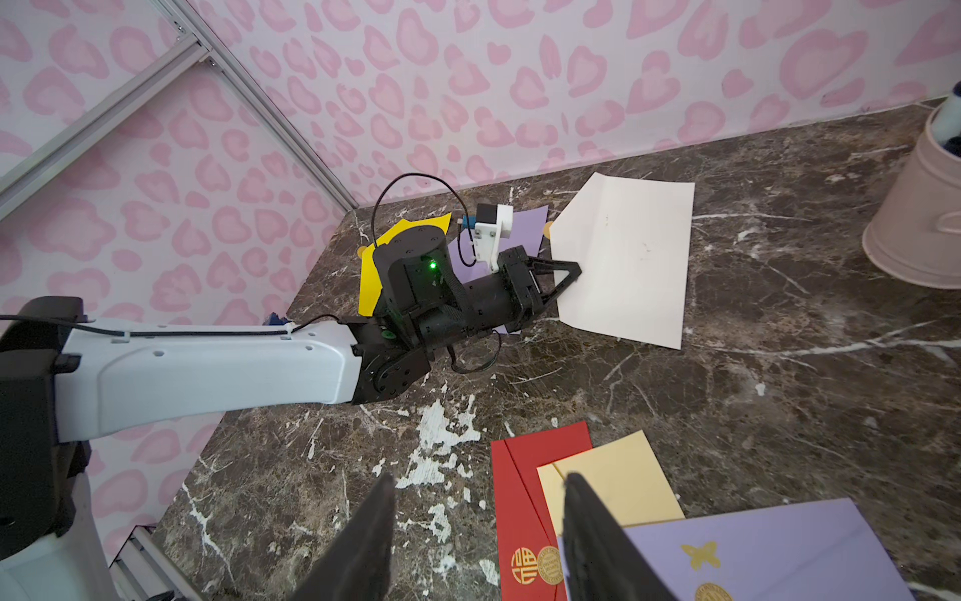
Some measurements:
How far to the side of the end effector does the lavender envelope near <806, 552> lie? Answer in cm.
right 24
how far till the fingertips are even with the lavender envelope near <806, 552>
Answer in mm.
81
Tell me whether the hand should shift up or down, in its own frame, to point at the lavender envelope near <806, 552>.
down
